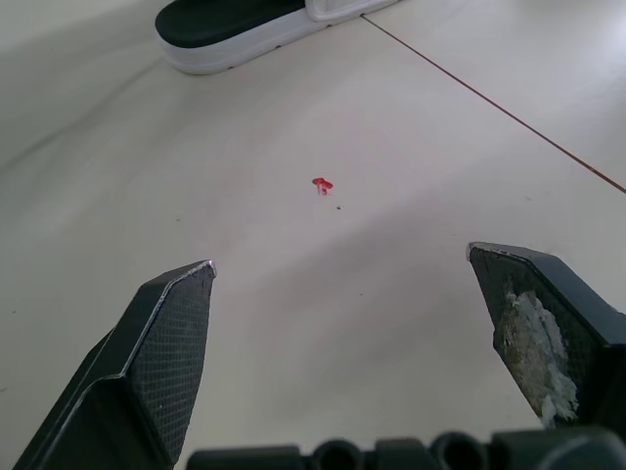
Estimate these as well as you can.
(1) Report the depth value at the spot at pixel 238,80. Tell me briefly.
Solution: 0.30 metres or so.
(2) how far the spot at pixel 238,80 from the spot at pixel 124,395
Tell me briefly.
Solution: approx 0.28 metres
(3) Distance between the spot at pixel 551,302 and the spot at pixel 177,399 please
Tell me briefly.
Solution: Best guess: 0.07 metres.
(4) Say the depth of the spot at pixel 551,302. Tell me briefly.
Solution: That's 0.07 metres.
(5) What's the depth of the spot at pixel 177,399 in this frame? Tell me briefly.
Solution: The spot at pixel 177,399 sits about 0.07 metres away.
